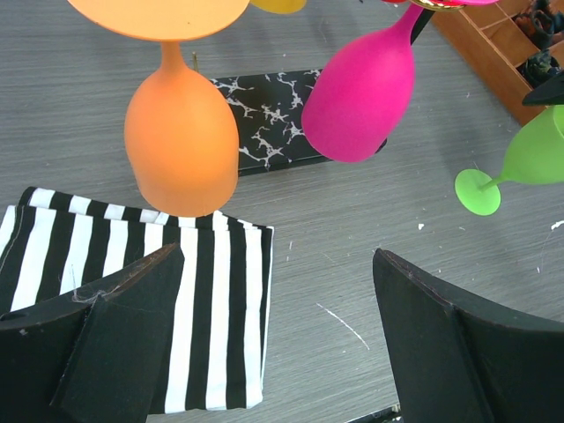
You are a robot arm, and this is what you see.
Q1. Let me know the depth of the point at (429, 220). Use centimeters.
A1. Its depth is about 47.1 centimetres.

Q2. Need depth of the point at (126, 277) from the camera. Use centimeters.
A2. Maybe 10.2 centimetres.

Q3. depth of the point at (516, 230)
Use centimeters.
A3. Close to 49.7 centimetres.

Q4. Looking at this photo, is the point at (128, 145) farther from the camera than the point at (18, 149)?
A4. no

Q5. Please determine how far apart the point at (18, 149) and the point at (429, 220) are. Use centimeters.
A5. The distance is about 51.6 centimetres.

